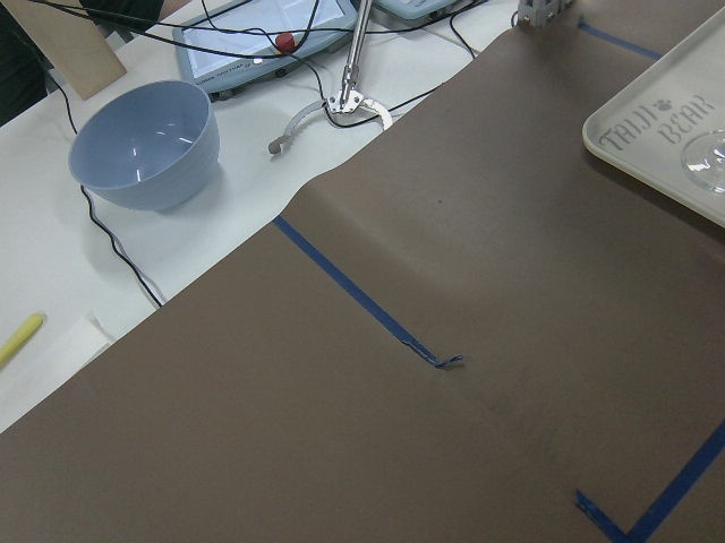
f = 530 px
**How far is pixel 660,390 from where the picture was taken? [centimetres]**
36.7 centimetres

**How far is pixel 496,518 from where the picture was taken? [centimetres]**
34.7 centimetres

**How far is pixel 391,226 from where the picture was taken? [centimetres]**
49.5 centimetres

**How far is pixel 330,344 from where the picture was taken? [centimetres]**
44.4 centimetres

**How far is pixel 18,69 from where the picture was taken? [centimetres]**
104.1 centimetres

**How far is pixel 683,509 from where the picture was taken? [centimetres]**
32.6 centimetres

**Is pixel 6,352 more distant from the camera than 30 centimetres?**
yes

